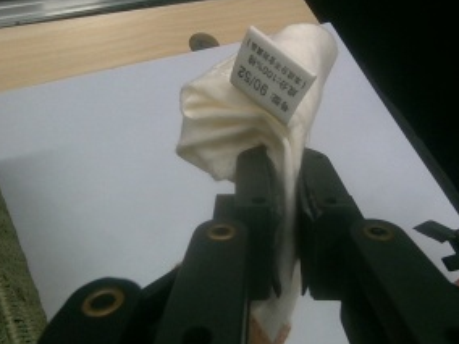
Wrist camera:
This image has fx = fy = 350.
Input: Camera distance of the white cloth garment?
(A) 11 centimeters
(B) 6 centimeters
Output: A
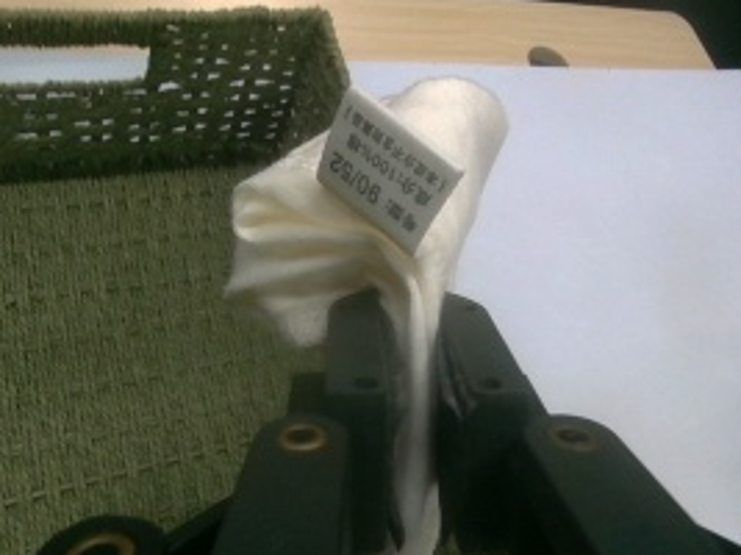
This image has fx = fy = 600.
Input: Camera distance of the small printed size label?
(A) 36 centimeters
(B) 9 centimeters
(C) 18 centimeters
Output: B
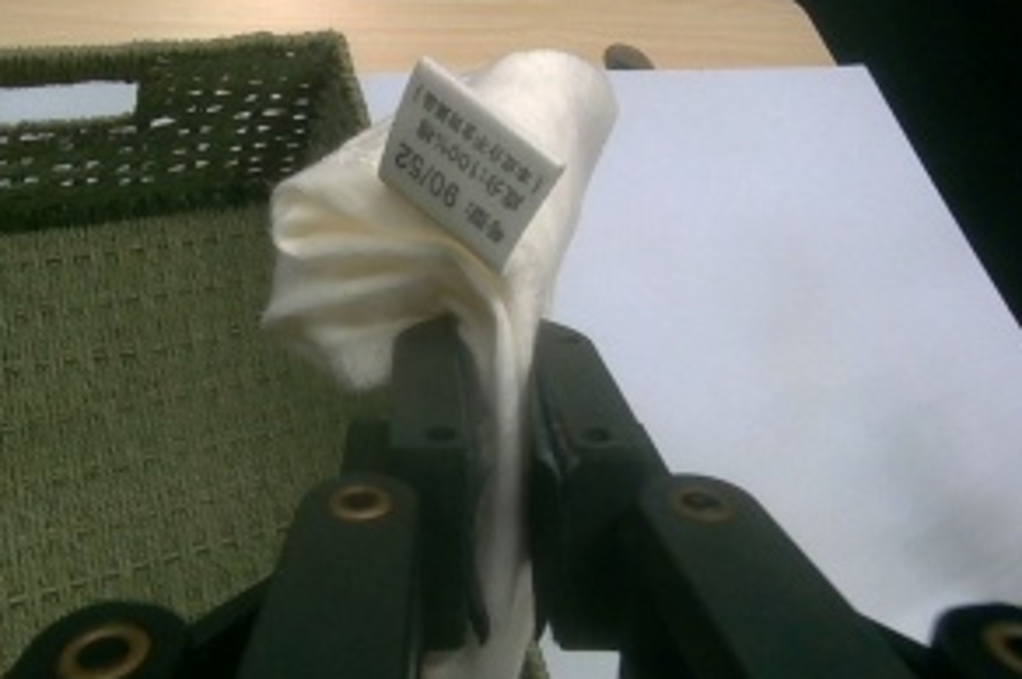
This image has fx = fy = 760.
Input: Camera distance of the woven green basket?
(A) 52 centimeters
(B) 33 centimeters
(C) 13 centimeters
(D) 21 centimeters
Output: B
